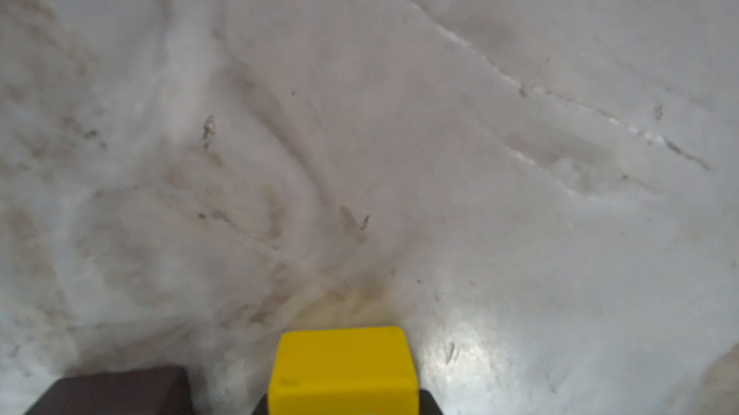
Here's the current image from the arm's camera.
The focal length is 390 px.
1. What three-part shift, in the hand's frame, reaches the block at (342, 389) (cm)? Digits only. Use signs: + is right and down and forward.
[-0.2, -2.2, -1.1]
